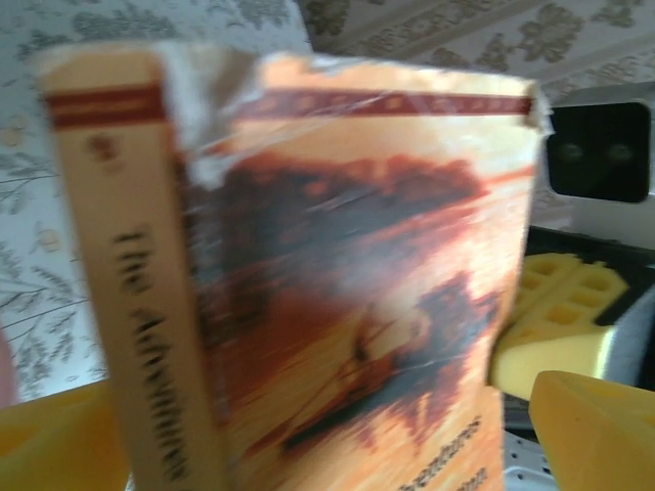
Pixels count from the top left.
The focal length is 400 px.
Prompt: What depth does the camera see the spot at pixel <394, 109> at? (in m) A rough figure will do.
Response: 0.07 m

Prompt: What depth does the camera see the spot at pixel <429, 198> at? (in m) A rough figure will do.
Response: 0.09 m

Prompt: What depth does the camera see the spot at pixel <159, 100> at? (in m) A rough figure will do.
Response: 0.05 m

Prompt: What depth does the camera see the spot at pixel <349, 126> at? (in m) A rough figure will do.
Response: 0.07 m

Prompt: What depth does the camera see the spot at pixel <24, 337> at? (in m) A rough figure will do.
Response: 0.22 m

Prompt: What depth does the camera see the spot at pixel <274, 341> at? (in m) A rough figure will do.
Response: 0.07 m

